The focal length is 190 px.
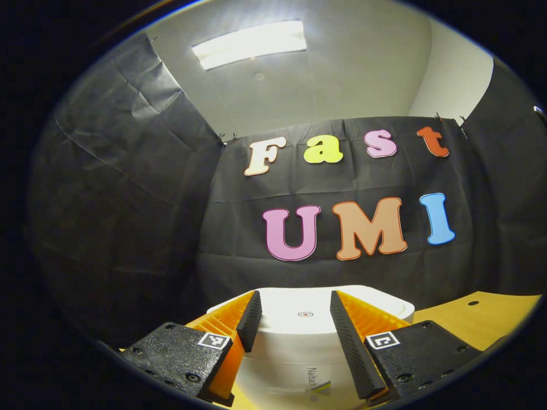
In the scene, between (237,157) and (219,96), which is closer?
(237,157)

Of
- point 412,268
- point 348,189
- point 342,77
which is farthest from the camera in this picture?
point 342,77

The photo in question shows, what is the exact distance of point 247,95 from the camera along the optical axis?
6.172 feet

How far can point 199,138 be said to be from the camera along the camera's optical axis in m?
0.948

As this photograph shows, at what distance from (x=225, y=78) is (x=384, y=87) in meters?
1.912

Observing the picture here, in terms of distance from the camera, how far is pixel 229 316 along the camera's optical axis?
96 mm

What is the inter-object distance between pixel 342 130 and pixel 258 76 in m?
1.459

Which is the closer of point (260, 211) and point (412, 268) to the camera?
point (412, 268)

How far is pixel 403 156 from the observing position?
2.458ft

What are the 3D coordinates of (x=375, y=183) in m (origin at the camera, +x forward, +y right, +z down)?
(0.772, 0.492, -0.121)

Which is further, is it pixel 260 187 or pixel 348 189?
pixel 260 187

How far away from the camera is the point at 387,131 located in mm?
844

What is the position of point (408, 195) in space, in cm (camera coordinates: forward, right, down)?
(67.8, 63.6, -5.7)

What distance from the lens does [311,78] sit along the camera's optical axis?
1.554m

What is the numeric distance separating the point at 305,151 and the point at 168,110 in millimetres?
816

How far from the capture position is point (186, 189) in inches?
34.56

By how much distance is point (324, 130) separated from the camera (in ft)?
3.434

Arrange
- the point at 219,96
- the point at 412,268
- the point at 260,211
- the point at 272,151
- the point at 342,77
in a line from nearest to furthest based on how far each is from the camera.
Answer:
the point at 412,268
the point at 260,211
the point at 272,151
the point at 342,77
the point at 219,96

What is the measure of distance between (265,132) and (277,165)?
1.247ft

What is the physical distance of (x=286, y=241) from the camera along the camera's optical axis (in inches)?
33.13

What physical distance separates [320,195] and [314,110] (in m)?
1.822

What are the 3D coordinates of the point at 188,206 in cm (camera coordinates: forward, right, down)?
(89.7, -46.2, 1.1)

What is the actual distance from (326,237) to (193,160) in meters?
0.840
